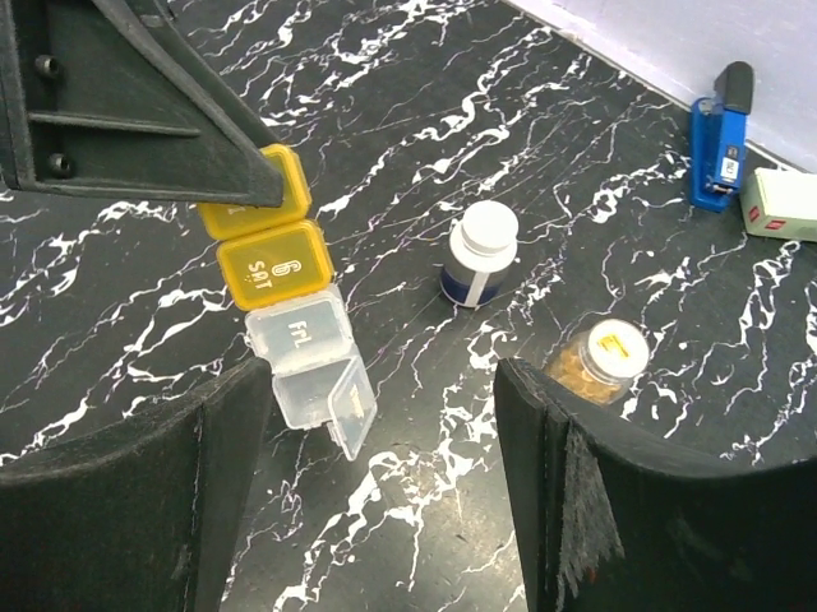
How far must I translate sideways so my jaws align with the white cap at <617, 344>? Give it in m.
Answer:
right: 0.137 metres
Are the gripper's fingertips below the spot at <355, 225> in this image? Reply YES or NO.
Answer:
YES
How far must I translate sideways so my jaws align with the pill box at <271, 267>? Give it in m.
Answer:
left: 0.045 metres
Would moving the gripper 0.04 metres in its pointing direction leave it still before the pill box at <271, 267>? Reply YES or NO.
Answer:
YES
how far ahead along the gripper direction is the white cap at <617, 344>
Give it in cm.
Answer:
around 9.5 centimetres
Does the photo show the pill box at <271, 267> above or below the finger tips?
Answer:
above
